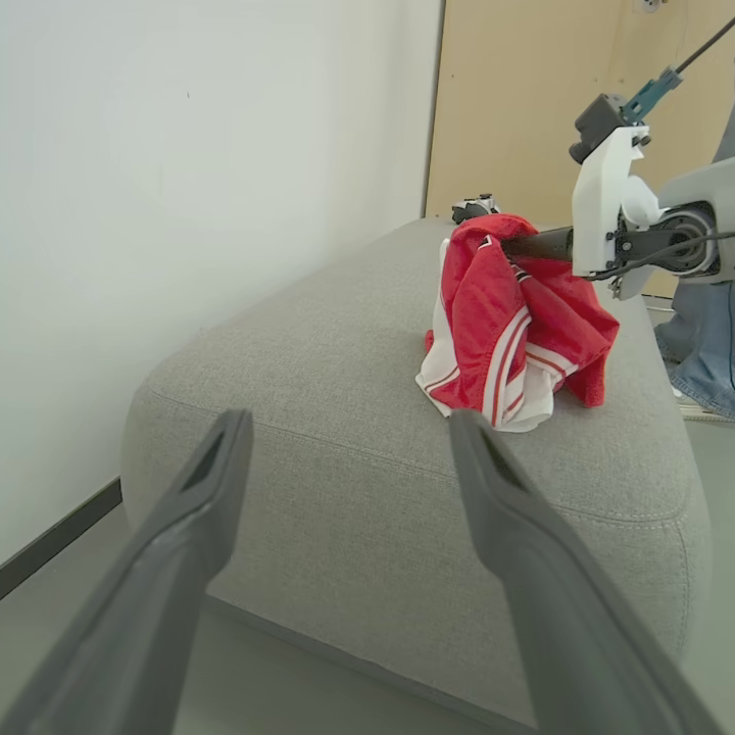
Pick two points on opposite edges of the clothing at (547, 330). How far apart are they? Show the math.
Real span ~ 15.9 cm
Edges: (434, 309), (613, 343)
Span in the image = sqrt((613 - 434)**2 + (343 - 309)**2) = 182 px
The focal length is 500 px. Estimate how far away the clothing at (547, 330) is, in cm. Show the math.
Distance from the camera = focal length * real span / span in the image = 500 * 15.9 / 182 = 43.7 cm
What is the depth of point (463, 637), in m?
0.433
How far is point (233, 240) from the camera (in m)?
1.006
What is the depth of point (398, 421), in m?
0.450
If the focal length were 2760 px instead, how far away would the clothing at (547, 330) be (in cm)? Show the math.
Distance from the camera = focal length * real span / span in the image = 2760 * 15.9 / 182 = 241.1 cm
